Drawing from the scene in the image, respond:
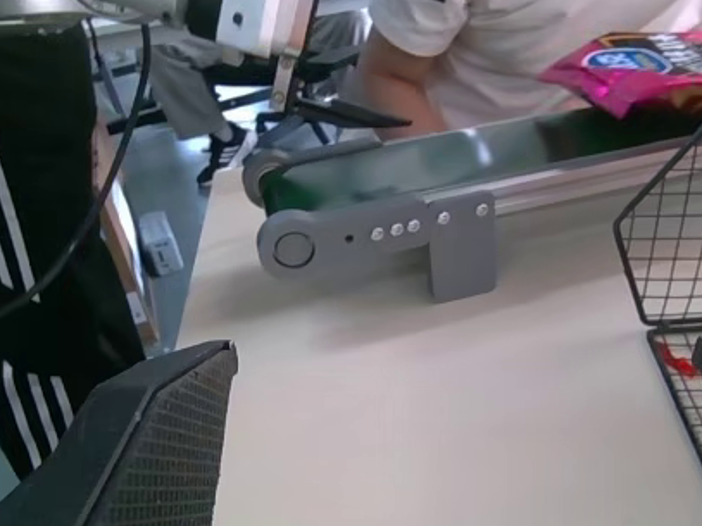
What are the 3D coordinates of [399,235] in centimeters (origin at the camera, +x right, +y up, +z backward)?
(2.9, 1.6, -39.8)

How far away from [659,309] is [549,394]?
3.89 inches

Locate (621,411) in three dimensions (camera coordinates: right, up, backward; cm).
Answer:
(13.3, -7.2, -31.7)

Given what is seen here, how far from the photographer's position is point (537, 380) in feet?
1.138

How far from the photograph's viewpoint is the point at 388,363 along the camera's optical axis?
0.382 metres

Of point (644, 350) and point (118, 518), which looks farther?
point (644, 350)

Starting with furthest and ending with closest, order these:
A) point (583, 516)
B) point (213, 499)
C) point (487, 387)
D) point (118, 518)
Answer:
point (487, 387) > point (583, 516) > point (213, 499) > point (118, 518)

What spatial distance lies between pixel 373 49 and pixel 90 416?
788 mm

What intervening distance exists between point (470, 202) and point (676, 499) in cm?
20.1

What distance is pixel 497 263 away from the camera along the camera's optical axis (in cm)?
45.2

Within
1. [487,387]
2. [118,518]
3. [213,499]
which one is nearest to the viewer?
[118,518]

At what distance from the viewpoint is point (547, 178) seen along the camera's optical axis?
407 mm

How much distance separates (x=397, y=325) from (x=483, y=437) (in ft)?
0.360

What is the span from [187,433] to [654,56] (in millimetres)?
442

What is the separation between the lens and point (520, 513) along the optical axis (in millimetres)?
276

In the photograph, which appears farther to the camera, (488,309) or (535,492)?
(488,309)

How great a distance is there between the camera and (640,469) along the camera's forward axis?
28.5 cm

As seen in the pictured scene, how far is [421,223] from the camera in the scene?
1.306ft

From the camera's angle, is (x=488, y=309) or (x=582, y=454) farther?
(x=488, y=309)

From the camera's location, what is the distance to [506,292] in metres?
0.423

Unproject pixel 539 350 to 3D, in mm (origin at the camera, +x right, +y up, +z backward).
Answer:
(105, -49, -368)

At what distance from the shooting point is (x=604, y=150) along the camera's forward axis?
421mm

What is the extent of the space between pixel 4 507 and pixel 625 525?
0.852 ft
